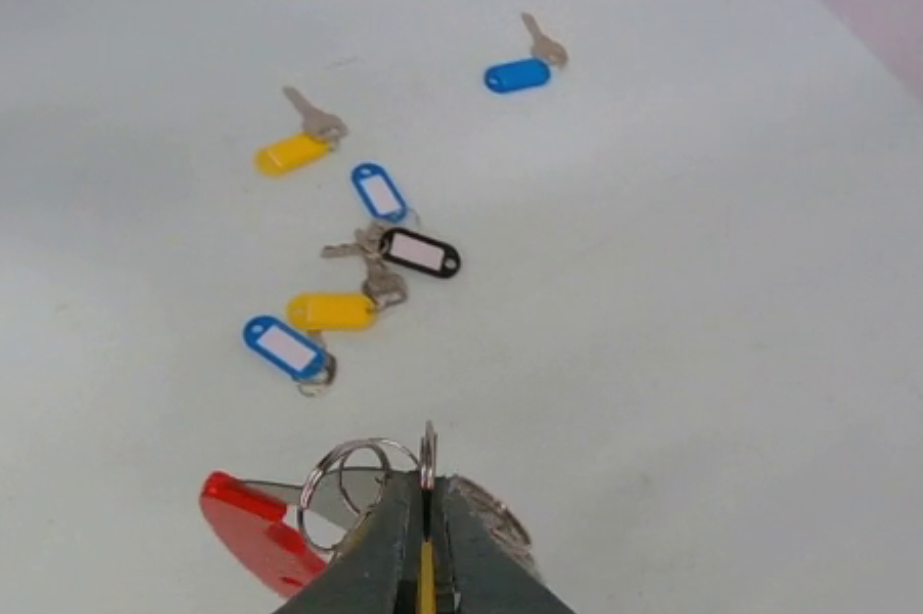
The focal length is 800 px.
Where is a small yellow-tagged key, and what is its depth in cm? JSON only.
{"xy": [314, 314], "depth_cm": 43.6}
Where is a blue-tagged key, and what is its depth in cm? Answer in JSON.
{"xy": [373, 183], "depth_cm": 48.5}
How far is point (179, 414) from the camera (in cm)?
40.6
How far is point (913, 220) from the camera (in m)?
0.529
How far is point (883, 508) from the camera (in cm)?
43.3
